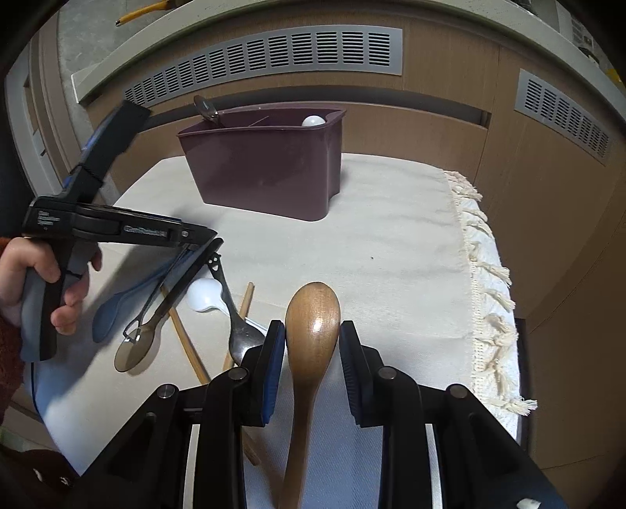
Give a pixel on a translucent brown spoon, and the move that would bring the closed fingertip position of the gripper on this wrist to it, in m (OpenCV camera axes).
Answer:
(137, 349), offset (-0.150, 0.035, 0.029)

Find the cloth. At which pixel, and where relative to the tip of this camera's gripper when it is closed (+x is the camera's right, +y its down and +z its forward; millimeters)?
(391, 235), offset (79, -66, 101)

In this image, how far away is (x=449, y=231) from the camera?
0.740ft

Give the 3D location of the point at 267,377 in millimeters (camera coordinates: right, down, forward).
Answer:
(-16, 40, 78)

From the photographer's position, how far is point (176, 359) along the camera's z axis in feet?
0.519

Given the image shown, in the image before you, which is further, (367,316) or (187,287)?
(187,287)

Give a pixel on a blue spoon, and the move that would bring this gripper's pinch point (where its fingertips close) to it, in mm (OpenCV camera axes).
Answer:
[117,305], offset (-202, 5, 59)

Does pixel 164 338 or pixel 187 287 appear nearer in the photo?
pixel 164 338

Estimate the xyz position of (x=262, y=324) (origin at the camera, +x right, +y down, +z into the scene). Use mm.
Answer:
(-37, 45, 177)

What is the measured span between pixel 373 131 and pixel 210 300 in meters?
0.334

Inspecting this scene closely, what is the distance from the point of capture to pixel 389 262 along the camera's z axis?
208 mm

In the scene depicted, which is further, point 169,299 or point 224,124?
point 224,124

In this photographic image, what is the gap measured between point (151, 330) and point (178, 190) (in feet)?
0.830

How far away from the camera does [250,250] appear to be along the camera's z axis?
231 mm

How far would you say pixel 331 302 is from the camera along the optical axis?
0.409 feet

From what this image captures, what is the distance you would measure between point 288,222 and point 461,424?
0.235 metres

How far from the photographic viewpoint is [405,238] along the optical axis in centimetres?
22.7

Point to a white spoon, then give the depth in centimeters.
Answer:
(205,298), 19.1 centimeters

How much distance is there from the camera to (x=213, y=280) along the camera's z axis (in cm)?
20.2

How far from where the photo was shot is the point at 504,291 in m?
0.168

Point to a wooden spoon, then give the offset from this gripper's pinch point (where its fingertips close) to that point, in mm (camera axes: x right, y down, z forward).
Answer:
(313, 313), offset (0, -12, -10)

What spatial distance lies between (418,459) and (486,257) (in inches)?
8.74

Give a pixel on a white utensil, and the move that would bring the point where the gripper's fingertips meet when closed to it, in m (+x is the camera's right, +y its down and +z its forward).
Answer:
[313, 120], offset (0.001, -0.159, 0.049)
